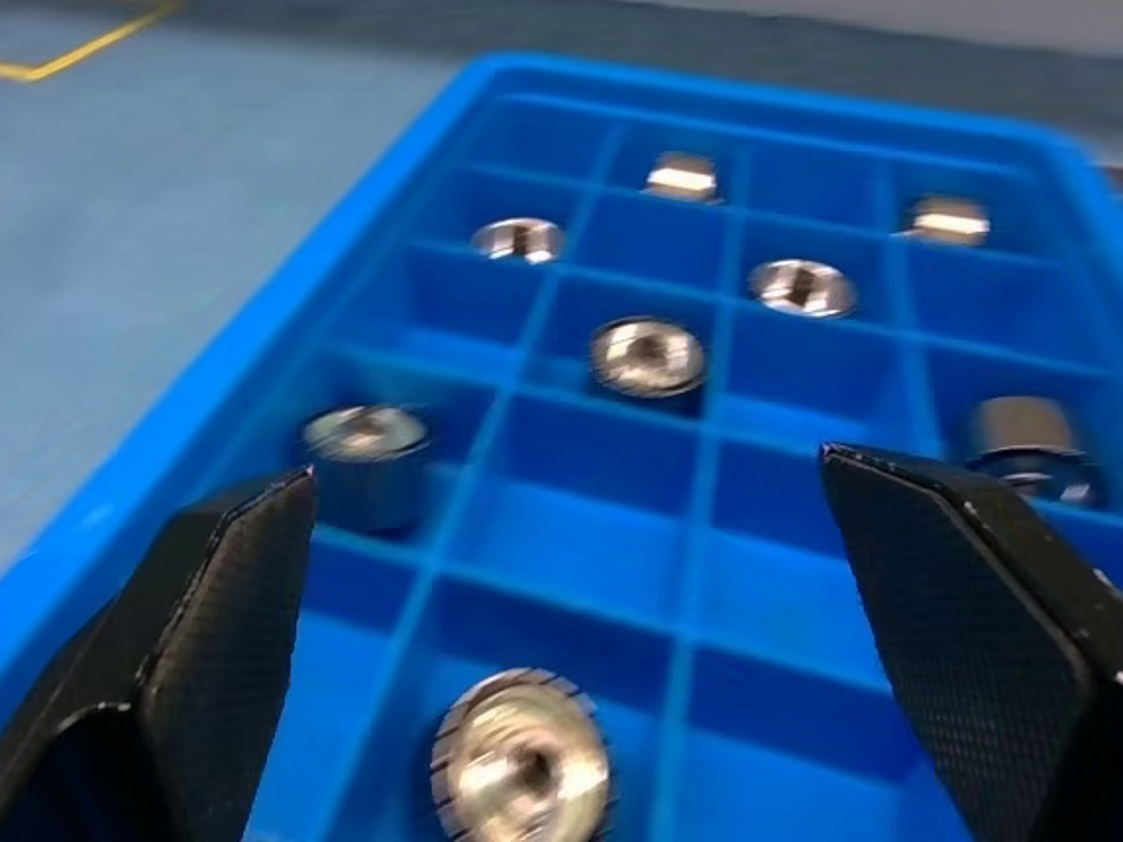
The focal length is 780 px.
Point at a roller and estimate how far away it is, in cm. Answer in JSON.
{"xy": [523, 758], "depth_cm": 14.7}
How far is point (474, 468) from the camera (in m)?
0.18
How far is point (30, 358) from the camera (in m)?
0.32
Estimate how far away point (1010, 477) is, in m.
0.18
